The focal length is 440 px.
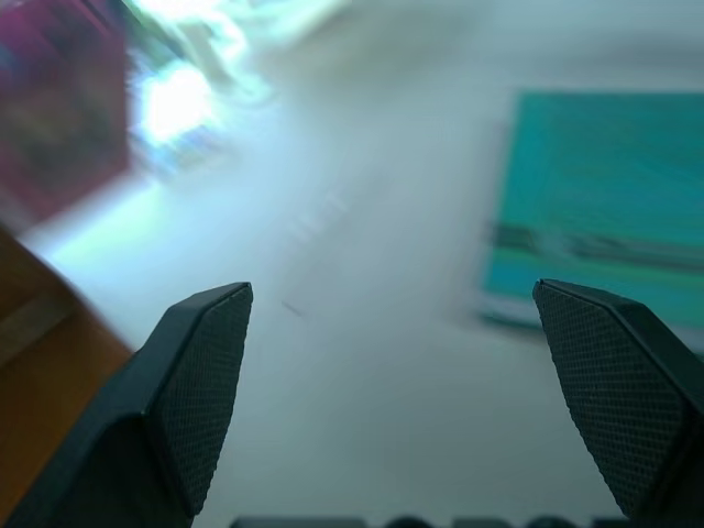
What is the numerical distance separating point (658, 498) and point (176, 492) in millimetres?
72

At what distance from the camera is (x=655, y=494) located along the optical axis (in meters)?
0.064

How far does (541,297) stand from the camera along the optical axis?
0.102 metres

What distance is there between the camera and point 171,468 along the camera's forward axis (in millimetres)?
62

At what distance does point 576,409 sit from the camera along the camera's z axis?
85 mm

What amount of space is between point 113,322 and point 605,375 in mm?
334

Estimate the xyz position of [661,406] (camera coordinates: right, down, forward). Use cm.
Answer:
(4.5, 2.1, 6.2)

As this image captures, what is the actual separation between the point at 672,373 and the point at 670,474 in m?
0.014

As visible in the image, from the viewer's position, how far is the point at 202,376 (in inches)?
2.84

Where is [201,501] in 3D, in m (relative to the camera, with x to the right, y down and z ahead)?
(-0.025, 0.039, 0.071)

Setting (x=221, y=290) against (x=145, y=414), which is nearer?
(x=145, y=414)

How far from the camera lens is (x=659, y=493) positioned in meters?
0.063

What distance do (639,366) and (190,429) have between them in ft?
0.232

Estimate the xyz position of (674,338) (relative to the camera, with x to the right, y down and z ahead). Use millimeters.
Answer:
(51, 12, 68)

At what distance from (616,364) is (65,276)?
1.323 ft

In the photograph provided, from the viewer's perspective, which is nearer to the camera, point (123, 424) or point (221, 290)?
point (123, 424)

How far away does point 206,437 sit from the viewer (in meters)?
0.073

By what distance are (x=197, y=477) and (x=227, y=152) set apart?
41.4 cm

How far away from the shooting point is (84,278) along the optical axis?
14.04 inches

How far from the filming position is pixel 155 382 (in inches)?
2.39

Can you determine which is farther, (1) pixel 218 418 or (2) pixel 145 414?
(1) pixel 218 418
